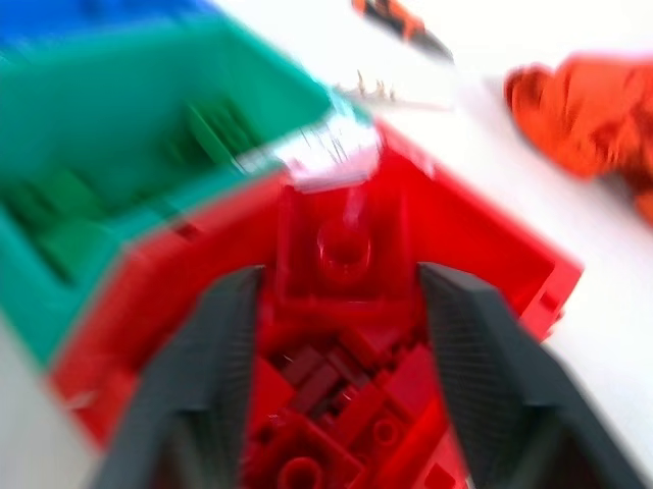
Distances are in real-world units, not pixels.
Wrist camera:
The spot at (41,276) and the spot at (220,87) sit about 0.152 m from each other.
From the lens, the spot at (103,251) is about 0.121 m away.
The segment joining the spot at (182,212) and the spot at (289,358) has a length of 0.071 m.
